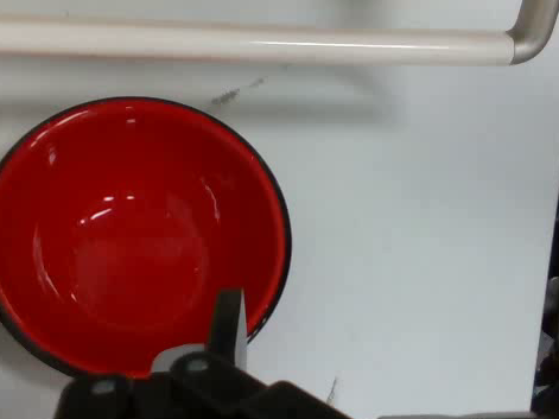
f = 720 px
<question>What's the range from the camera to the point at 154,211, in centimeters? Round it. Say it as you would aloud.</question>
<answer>forty-one centimetres</answer>
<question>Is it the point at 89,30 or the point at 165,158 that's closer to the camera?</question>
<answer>the point at 89,30</answer>
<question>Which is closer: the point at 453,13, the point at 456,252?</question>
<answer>the point at 456,252</answer>
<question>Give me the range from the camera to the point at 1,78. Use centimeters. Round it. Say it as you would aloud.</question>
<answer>forty-three centimetres</answer>
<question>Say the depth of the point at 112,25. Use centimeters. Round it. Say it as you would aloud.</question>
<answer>thirty-three centimetres</answer>
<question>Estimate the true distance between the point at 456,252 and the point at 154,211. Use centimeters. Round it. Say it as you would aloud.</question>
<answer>nineteen centimetres</answer>
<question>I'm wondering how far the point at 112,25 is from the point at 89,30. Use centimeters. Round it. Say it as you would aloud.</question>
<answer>one centimetre</answer>
